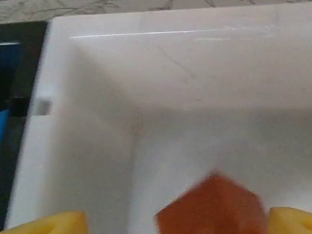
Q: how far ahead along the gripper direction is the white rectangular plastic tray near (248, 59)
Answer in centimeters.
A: 5.9 centimeters
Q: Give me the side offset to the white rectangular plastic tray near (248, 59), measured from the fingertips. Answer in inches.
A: right 1.0 inches
